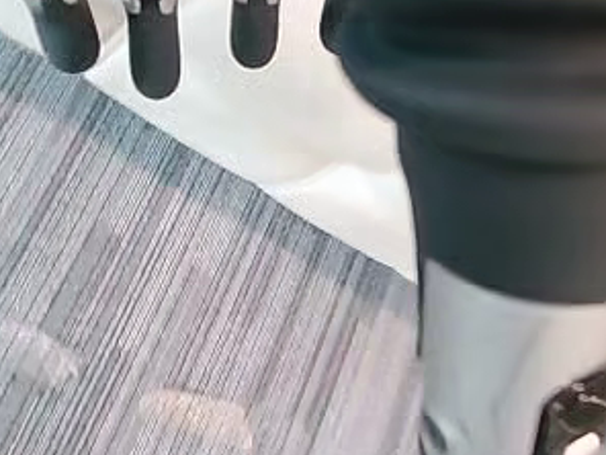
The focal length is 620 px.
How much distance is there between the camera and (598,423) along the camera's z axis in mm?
79

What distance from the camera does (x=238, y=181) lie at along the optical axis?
0.681 metres

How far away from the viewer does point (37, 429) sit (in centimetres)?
56.9

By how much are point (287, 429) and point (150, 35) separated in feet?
2.024

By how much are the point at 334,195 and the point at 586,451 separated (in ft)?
1.467

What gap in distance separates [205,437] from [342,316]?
8.40 inches

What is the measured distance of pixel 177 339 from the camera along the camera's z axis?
64.2cm

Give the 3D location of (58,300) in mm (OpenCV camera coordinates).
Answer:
(-234, 68, 579)

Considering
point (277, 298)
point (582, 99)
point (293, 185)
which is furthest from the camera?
point (277, 298)

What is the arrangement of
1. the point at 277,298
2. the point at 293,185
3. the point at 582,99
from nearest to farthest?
the point at 582,99, the point at 293,185, the point at 277,298

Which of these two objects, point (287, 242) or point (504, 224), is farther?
point (287, 242)

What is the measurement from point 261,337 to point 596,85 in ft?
2.168

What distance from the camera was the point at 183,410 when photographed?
64.5 centimetres

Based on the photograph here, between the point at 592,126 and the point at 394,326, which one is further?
the point at 394,326

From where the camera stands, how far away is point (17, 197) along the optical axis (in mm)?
561

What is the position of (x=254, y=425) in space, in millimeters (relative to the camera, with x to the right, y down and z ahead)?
(-55, 216, 690)

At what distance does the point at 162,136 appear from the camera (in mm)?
634

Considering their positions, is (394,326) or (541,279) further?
(394,326)

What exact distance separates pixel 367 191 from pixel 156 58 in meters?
0.328

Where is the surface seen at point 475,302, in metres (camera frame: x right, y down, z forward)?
(0.018, 0.008, 0.068)

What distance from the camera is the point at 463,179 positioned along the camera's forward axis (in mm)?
62

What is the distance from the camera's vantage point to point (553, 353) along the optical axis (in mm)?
67

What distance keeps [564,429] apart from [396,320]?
0.735 m
